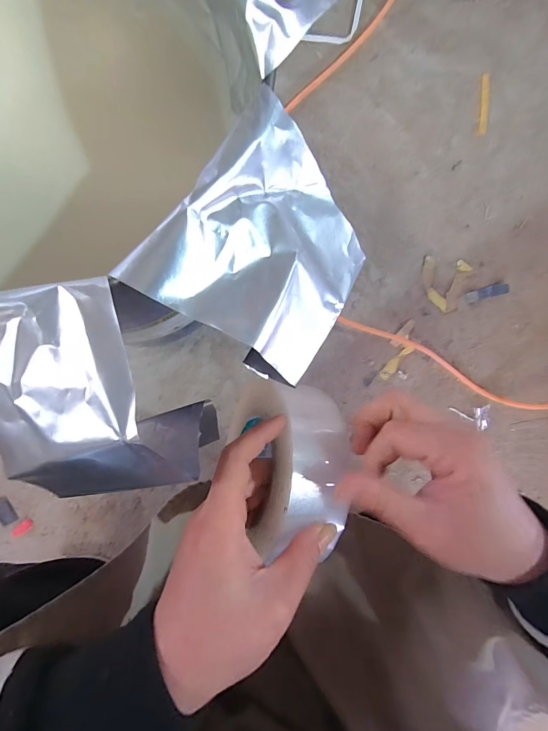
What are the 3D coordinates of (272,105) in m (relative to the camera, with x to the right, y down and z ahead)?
(-0.001, -0.132, 0.169)

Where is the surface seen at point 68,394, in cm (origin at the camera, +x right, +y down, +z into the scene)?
(-9.0, 1.2, 14.5)

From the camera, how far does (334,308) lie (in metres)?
0.21

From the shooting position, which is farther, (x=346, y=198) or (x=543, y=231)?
(x=543, y=231)

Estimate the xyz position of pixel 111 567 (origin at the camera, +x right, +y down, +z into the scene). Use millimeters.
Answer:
(-110, 136, 224)

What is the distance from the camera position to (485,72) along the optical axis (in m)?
0.60

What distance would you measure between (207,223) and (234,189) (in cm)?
2.3

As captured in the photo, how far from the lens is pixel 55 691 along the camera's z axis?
14.5 centimetres

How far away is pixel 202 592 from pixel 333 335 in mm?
451

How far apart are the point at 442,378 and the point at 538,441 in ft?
0.75

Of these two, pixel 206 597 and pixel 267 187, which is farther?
pixel 267 187

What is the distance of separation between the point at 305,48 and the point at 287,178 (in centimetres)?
55.2

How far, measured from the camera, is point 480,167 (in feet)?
1.99

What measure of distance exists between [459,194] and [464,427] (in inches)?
16.72

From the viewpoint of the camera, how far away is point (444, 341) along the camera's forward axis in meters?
0.60

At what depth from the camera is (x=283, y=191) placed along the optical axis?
18.8 cm

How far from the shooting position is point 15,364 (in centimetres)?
15.0

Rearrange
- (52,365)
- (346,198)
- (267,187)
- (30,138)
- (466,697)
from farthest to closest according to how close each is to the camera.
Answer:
1. (346,198)
2. (30,138)
3. (466,697)
4. (267,187)
5. (52,365)

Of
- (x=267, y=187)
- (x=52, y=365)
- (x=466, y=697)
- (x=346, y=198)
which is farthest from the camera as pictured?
(x=346, y=198)

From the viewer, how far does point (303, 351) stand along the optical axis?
7.70 inches

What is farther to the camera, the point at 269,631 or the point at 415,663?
the point at 415,663

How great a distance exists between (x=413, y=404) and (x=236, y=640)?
0.53m

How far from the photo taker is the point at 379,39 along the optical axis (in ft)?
1.89
